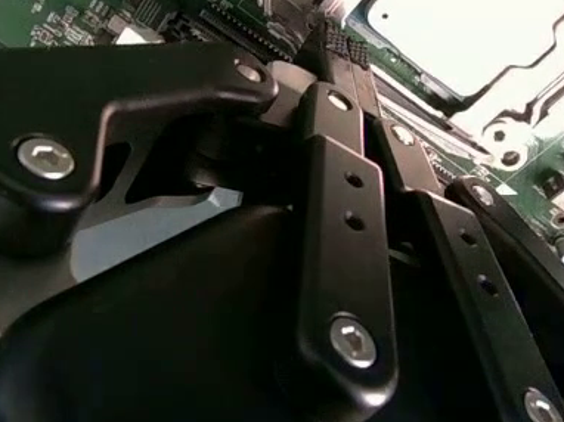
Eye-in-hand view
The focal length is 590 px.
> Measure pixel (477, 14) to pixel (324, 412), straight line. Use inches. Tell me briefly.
Around 4 inches.
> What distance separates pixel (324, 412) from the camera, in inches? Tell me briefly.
Close to 3 inches.
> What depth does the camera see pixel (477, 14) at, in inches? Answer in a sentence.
I'd estimate 6 inches.
